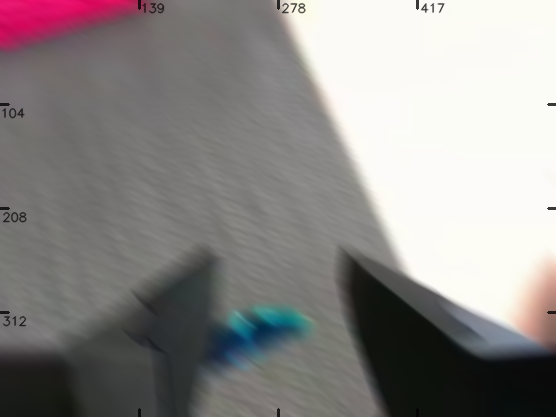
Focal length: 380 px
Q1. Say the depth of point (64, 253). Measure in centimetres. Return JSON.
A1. {"result_cm": 20.5}

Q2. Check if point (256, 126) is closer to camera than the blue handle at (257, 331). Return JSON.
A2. {"result": false}

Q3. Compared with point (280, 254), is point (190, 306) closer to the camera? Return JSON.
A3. {"result": true}

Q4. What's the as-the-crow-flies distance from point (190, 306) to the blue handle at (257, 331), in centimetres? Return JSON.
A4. {"result_cm": 15.1}

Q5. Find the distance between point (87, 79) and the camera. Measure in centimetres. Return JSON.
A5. {"result_cm": 23.6}

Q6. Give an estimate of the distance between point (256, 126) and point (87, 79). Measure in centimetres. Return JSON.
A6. {"result_cm": 11.4}

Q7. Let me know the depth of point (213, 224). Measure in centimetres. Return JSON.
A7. {"result_cm": 22.6}

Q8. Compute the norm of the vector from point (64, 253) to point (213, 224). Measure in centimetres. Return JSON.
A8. {"result_cm": 8.6}

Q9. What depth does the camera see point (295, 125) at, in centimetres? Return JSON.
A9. {"result_cm": 25.3}

